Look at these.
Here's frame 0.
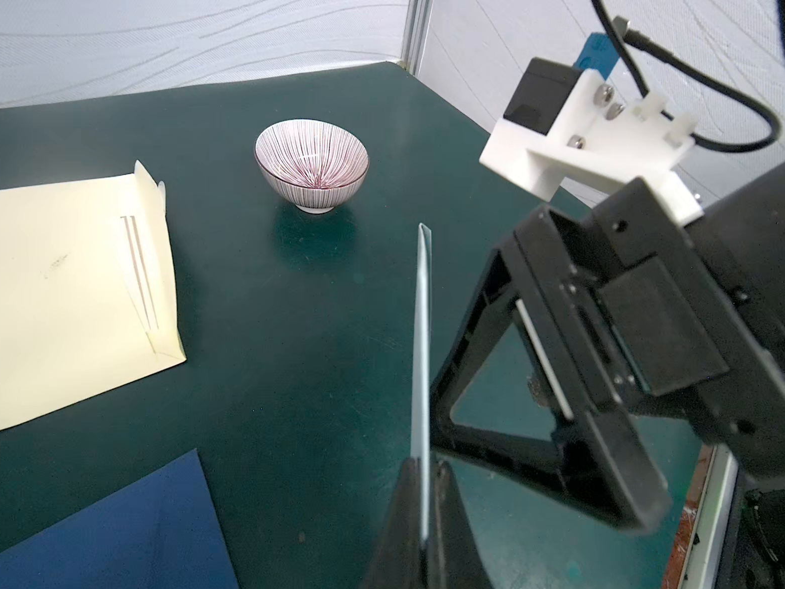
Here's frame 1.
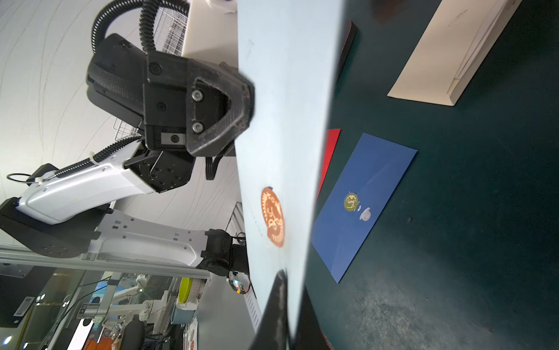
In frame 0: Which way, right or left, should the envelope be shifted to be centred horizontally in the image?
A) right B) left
A
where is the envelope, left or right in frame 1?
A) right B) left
A
